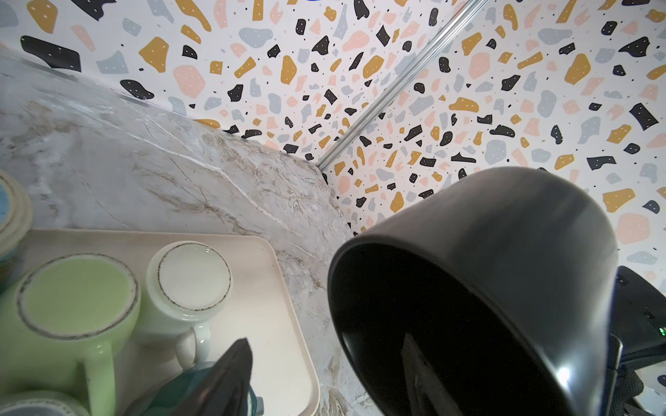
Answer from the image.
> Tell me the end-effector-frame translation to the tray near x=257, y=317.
Left by 10.6 cm, then down by 19.5 cm, then forward by 18.6 cm
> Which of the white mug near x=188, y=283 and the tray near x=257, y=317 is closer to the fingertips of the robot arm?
The white mug
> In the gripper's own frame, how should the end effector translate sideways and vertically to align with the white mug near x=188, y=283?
Left by 13.5 cm, then down by 6.7 cm
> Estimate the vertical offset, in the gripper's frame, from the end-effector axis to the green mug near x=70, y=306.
Down by 2.4 cm
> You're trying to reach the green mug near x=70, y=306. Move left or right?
Left
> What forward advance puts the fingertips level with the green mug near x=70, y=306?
4.4 cm
